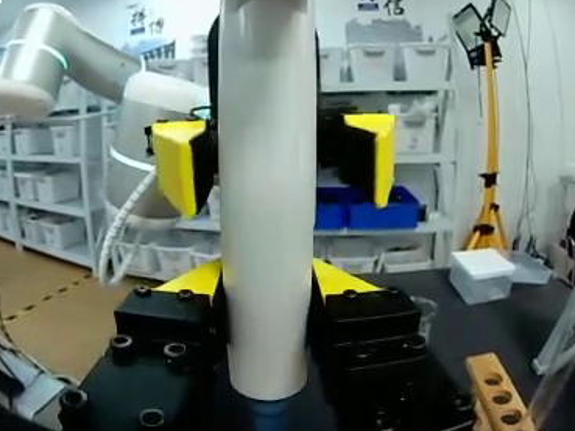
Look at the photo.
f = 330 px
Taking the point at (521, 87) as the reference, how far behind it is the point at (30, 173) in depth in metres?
0.35 m
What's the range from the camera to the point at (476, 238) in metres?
1.65 m
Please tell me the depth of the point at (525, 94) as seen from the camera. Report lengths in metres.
1.98 m
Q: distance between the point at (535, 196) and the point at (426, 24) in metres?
1.66 m
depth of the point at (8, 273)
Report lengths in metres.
2.01 m
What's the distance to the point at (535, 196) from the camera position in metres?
2.15 m
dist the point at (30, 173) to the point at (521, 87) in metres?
4.28 m
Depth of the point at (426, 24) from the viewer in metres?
2.00 m
